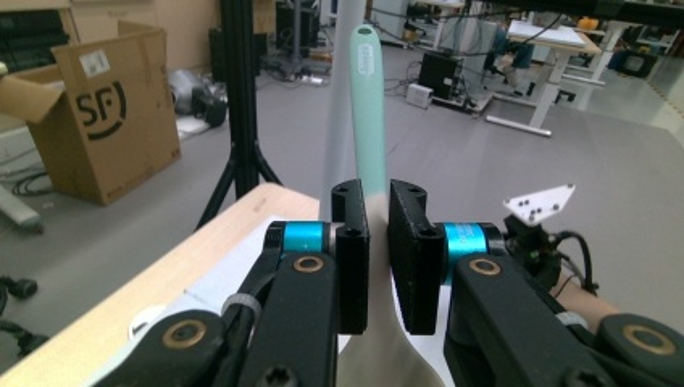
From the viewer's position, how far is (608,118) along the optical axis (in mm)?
3178

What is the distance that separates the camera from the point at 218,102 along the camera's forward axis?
2200 mm

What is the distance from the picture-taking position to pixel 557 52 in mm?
2468

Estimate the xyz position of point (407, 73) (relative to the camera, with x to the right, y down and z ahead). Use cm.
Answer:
(64.3, -119.0, 345.7)

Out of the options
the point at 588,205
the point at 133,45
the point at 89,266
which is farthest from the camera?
the point at 588,205

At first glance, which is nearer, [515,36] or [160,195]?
[160,195]

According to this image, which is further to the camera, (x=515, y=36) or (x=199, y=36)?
(x=199, y=36)

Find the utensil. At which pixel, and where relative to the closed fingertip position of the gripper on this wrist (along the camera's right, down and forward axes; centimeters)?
[367,104], offset (-0.1, -3.7, 0.1)

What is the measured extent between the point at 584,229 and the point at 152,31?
87.42 inches

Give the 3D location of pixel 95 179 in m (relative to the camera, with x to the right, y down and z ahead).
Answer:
(-1.033, -0.058, 1.458)

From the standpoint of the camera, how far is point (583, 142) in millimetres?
2624

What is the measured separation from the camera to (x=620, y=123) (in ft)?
10.140

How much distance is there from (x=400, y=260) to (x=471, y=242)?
0.057ft

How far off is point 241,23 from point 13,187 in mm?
1340

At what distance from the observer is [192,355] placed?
0.051 m

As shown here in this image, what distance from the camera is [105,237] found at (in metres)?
1.372

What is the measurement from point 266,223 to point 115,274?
0.965m

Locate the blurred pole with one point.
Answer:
[336,97]

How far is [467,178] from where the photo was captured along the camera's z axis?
2.000 meters
